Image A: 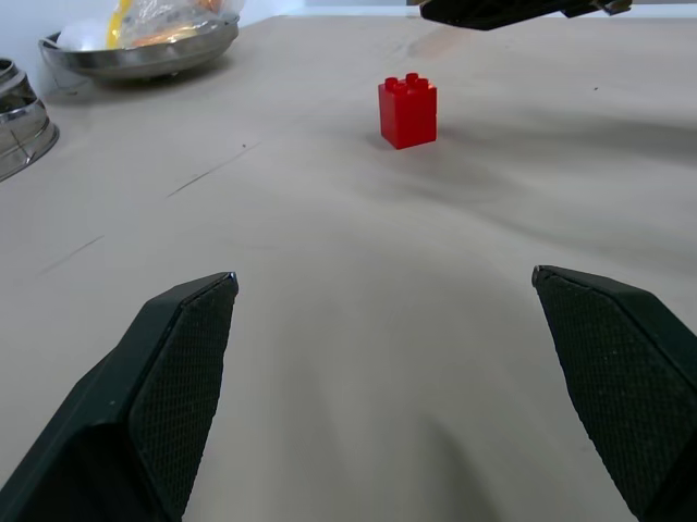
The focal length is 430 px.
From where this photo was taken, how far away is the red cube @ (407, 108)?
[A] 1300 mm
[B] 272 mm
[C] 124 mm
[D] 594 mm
B
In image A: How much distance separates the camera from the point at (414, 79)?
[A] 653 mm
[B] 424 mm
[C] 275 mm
C
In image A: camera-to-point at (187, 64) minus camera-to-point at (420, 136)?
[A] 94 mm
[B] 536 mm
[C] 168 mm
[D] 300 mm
C
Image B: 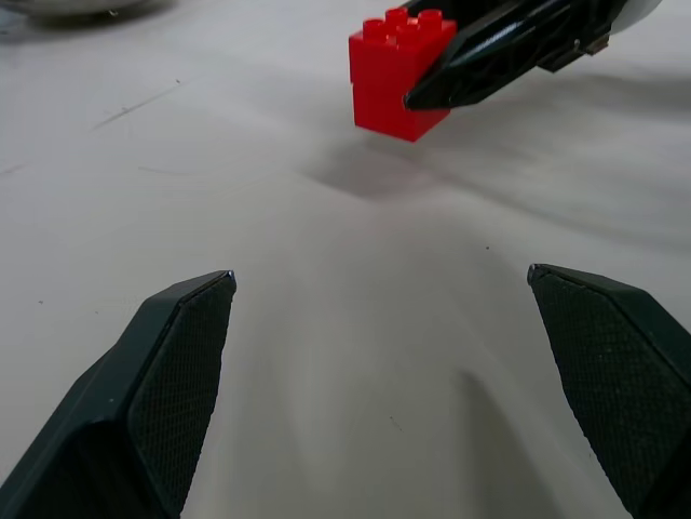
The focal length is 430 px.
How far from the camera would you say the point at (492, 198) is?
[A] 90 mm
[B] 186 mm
B
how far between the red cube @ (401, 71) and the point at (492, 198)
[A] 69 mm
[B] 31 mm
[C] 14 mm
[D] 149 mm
A
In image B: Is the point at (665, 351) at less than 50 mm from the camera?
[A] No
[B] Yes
A
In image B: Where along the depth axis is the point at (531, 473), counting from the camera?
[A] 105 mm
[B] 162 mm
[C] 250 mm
A
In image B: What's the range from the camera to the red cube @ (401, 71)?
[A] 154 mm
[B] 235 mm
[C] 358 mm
A
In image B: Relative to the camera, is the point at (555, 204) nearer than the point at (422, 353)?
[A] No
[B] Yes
A
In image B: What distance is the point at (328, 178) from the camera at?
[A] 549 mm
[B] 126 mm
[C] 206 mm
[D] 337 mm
C
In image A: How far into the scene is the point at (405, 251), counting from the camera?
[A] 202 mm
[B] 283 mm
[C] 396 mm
A
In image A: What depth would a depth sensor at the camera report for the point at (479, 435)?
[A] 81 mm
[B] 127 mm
B
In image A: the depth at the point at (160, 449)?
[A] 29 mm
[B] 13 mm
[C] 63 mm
C
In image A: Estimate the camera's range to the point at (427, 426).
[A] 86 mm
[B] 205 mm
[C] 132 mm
C
